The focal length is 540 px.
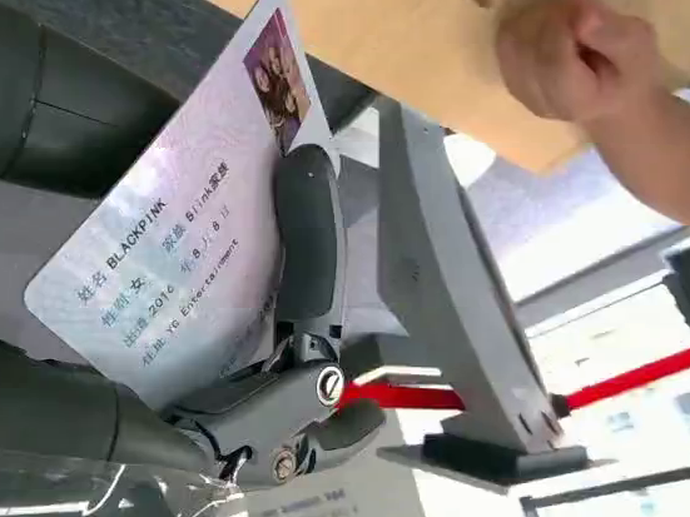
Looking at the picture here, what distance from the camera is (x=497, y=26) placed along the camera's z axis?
15.98 inches

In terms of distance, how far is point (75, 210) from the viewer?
5.604ft

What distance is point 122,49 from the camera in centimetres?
120.0

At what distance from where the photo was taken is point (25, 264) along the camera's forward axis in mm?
1874
